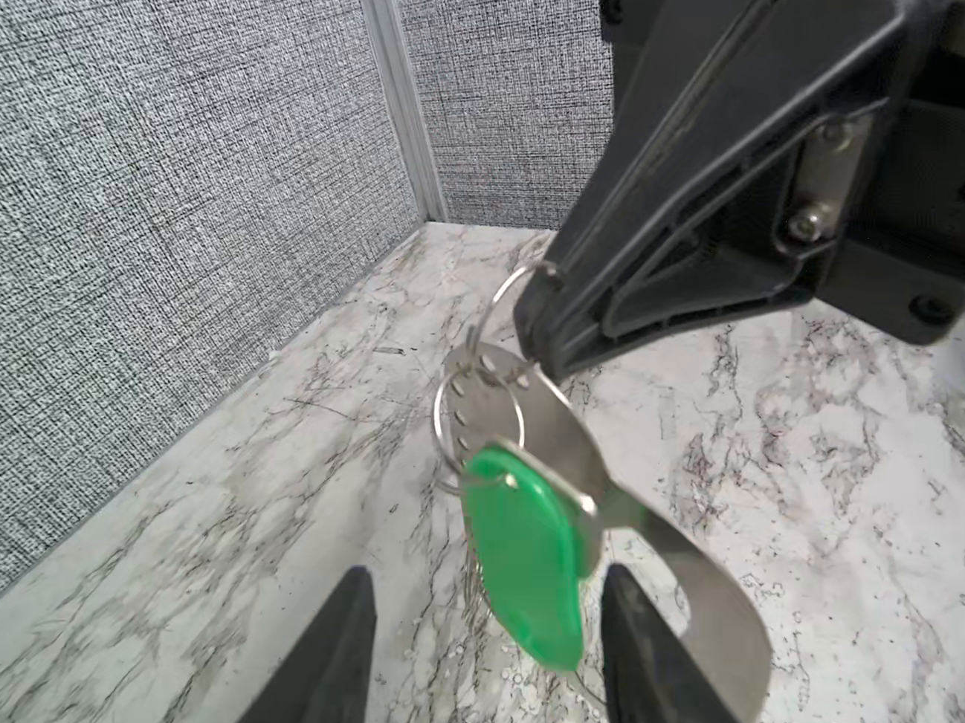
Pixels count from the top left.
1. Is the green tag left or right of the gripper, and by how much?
0.3 inches right
